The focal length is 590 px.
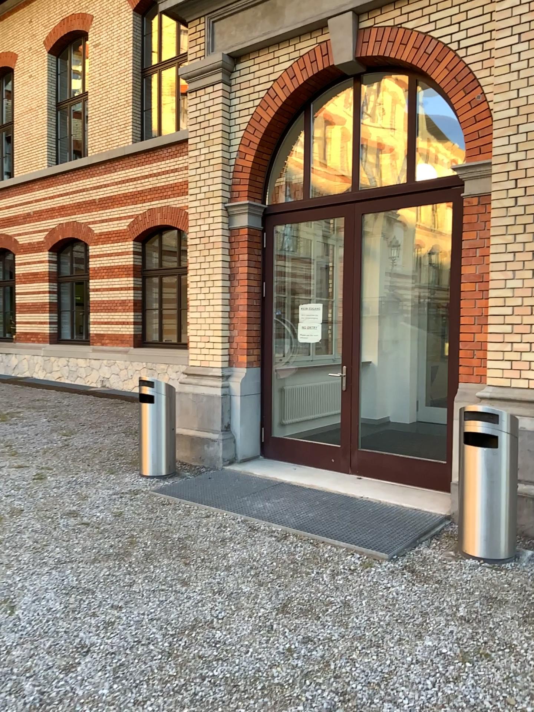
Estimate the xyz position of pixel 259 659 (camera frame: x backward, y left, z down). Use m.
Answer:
(-2.83, 0.03, 1.49)

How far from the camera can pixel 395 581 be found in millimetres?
3607

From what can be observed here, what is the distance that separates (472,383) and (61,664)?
3567 millimetres

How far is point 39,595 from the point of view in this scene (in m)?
3.41

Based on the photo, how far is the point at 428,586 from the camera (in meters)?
3.54

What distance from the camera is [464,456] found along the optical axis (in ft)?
13.1

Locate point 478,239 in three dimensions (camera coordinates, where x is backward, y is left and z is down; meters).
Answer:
(-4.81, -1.73, -0.89)

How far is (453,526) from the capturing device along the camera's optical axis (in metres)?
4.42

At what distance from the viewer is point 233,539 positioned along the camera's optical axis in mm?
4246

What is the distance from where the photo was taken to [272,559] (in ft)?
12.9

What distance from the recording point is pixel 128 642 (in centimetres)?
295

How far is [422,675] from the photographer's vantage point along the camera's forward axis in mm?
2691

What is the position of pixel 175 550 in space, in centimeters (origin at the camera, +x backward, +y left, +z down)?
(-405, 62, 139)

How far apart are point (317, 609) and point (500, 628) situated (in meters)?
0.96
